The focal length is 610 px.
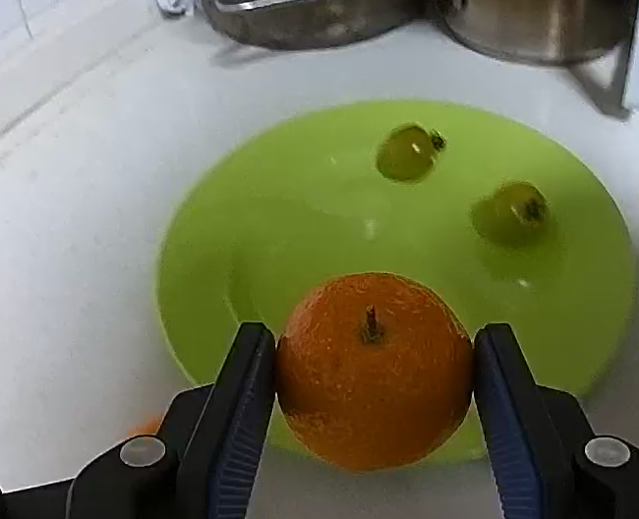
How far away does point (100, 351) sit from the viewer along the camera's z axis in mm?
275

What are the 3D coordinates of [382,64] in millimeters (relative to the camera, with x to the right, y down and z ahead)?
(45, -140, 420)

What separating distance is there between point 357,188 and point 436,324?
0.218 meters

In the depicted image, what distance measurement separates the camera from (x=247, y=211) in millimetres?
311

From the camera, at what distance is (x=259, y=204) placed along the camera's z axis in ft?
1.036

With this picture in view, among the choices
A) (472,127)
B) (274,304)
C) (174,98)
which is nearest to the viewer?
(274,304)

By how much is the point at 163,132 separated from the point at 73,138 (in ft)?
0.236

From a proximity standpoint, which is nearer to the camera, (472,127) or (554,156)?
(554,156)

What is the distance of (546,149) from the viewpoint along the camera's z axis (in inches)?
12.06

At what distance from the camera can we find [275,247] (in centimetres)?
30.1

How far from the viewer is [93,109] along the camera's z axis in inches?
16.53

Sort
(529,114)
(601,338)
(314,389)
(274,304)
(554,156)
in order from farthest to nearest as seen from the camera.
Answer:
1. (529,114)
2. (554,156)
3. (274,304)
4. (601,338)
5. (314,389)

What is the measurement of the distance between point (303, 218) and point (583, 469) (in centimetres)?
24.8

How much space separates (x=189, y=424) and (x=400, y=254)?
210 mm

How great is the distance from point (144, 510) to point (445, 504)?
164mm

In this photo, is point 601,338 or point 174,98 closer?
point 601,338

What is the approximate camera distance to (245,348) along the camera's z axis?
0.362ft

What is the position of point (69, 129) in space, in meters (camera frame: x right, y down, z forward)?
(-0.183, -0.089, 0.406)

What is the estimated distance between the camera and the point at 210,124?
1.281 ft

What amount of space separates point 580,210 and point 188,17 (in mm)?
394

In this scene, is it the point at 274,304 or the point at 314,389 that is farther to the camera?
the point at 274,304

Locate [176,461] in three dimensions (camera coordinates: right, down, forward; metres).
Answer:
(-0.020, 0.029, 0.081)

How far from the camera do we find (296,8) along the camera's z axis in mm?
407
